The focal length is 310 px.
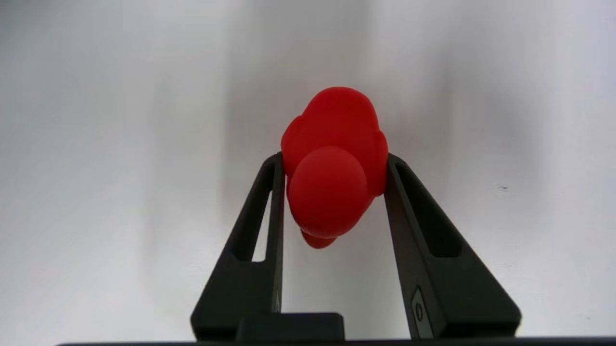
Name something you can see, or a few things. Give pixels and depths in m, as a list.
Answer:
- red toy duck [334, 163]: 0.098 m

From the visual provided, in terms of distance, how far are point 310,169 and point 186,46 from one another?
0.11m

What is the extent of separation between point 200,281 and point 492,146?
16.1 cm

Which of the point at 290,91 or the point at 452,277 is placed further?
the point at 290,91

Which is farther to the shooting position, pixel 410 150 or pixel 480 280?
pixel 410 150

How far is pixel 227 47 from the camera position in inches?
6.25

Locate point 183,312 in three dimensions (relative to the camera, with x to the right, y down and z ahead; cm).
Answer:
(-6.5, 6.8, 15.5)

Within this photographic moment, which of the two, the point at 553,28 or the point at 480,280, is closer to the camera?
the point at 480,280

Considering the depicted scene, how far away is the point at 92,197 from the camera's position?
0.16 meters

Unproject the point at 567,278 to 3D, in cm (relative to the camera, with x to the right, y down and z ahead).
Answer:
(12.6, 5.0, 15.2)

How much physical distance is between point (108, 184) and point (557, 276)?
0.23m

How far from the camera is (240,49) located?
0.520ft

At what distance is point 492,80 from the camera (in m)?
0.16

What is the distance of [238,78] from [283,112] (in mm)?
29

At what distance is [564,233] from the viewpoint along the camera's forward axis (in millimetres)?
153

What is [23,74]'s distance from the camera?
16.0 centimetres

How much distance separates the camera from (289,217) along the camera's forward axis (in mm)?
155

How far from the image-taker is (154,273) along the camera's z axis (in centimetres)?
15.5
